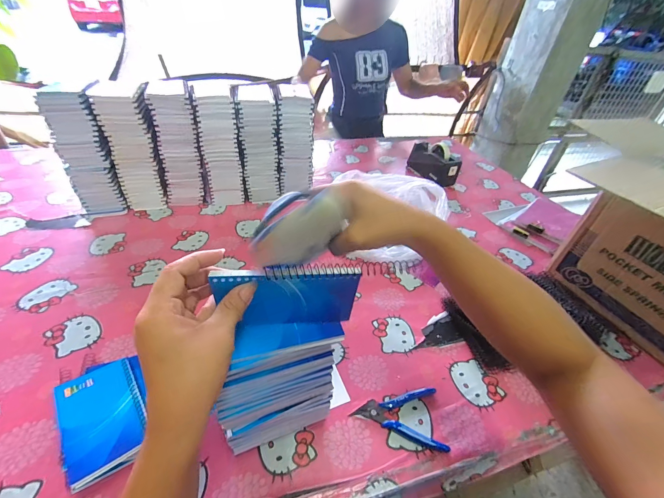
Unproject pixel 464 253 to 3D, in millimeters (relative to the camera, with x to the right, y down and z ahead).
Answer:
(126, 4, 290)

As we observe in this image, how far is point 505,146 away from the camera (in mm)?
2036

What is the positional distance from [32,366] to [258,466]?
15.42 inches

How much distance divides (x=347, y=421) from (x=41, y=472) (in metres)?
0.390

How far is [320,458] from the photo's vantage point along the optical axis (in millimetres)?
407

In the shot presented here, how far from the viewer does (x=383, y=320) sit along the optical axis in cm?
59.4

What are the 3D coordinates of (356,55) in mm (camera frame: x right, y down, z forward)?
(110, -855, 1336)

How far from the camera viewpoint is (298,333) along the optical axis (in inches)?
12.14

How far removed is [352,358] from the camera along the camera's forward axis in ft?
1.724

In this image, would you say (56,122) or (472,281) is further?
(56,122)

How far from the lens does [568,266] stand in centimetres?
68.7

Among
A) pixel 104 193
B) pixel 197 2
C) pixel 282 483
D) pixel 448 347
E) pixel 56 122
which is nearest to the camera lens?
pixel 282 483

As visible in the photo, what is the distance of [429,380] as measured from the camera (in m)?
0.505

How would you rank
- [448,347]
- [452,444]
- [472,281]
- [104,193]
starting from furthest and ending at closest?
[104,193] > [448,347] > [452,444] > [472,281]

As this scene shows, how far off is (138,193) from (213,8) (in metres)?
1.306

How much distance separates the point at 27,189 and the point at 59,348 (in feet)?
2.084

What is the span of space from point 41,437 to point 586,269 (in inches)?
38.77

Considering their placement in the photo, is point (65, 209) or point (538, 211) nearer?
point (65, 209)

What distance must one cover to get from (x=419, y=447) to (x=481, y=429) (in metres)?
0.102

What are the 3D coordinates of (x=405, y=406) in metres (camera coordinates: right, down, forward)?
(0.113, 0.243, 0.466)

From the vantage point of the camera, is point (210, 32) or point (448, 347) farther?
point (210, 32)

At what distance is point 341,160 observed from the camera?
118.4 centimetres

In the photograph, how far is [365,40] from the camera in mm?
1335
